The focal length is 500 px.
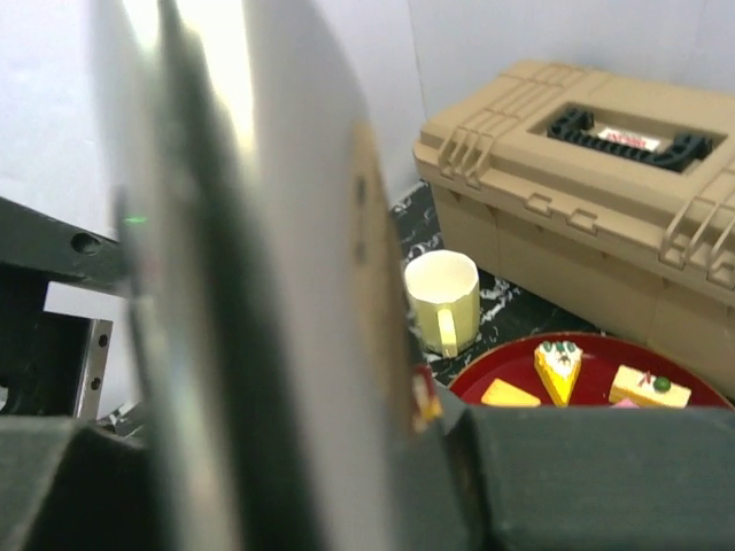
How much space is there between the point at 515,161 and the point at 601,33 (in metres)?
0.239

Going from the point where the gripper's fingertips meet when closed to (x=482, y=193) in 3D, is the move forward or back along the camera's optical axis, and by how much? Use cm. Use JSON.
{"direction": "forward", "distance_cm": 41.1}

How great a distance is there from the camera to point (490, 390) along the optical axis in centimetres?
55.4

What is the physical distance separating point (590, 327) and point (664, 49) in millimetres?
329

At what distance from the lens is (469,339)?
59.1 cm

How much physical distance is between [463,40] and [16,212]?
2.389 feet

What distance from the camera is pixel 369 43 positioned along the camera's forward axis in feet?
2.481

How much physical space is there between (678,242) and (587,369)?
191mm

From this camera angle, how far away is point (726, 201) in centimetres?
40.2

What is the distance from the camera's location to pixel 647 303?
0.500 meters

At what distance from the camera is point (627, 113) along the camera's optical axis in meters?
0.525

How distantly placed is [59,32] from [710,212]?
2.036 ft

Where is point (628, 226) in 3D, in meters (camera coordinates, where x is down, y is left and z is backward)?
(-0.044, -0.233, -0.445)

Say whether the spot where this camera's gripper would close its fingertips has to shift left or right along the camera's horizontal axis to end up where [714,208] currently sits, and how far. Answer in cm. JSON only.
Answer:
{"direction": "right", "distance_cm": 28.7}

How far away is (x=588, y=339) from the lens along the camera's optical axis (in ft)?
1.840

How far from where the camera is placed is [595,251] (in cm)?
50.9

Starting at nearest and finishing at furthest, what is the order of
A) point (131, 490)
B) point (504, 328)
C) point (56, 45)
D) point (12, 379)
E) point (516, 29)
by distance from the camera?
point (131, 490) → point (12, 379) → point (56, 45) → point (504, 328) → point (516, 29)

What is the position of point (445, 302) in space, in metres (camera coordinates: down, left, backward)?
(0.029, -0.082, -0.528)

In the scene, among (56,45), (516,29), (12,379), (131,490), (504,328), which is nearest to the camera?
(131,490)

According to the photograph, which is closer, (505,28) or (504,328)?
(504,328)

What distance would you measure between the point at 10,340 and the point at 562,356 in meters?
0.493

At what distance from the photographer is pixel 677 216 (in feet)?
1.346

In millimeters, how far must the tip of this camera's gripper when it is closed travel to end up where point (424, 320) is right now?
419

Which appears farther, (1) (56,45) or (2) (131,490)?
(1) (56,45)

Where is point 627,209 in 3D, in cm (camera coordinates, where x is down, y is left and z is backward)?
(-5.9, -23.4, -44.9)

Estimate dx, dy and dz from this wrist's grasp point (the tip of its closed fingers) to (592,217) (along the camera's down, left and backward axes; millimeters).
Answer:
(-74, -222, -322)

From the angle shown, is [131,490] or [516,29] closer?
[131,490]
